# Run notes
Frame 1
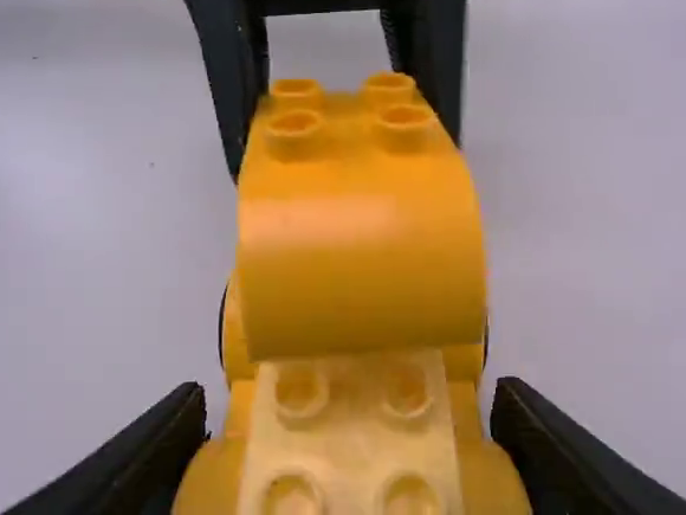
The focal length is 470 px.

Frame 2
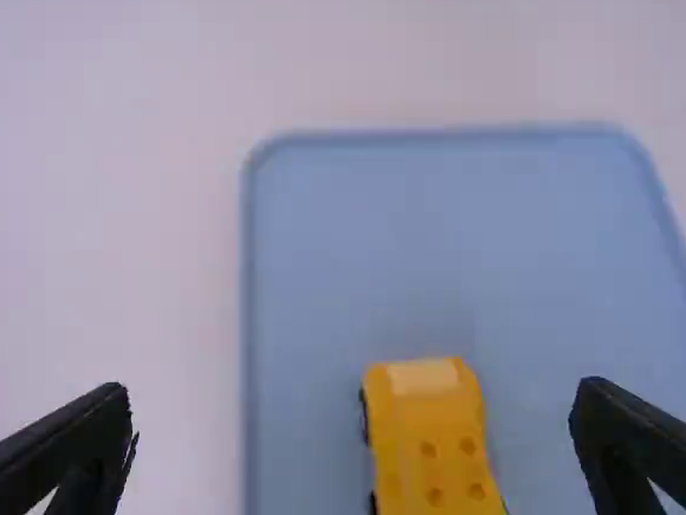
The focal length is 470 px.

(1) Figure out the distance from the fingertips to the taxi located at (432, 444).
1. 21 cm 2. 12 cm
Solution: 2. 12 cm
